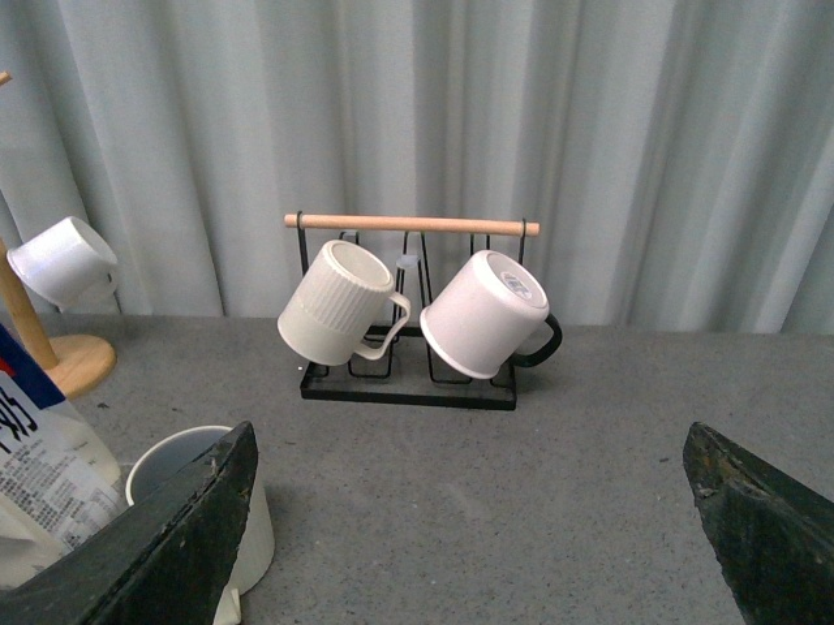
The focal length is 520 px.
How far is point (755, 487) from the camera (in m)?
0.08
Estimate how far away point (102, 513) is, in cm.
26.9
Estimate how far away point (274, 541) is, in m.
0.40
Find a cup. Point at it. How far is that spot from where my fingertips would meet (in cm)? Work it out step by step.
Where the fingertips would meet: pixel (458, 435), depth ≈ 10.0 cm
Cup: pixel (345, 287), depth ≈ 45.7 cm
Ahead = object depth - fingertip depth = 45.7 - 10.0 = 35.7 cm
Right of the fingertips ≈ -7.1 cm
Down from the fingertips ≈ -5.0 cm
Straight-line distance = sqrt(ahead^2 + right^2 + down^2) = sqrt(35.7^2 + (-7.1)^2 + (-5.0)^2) = 36.7 cm
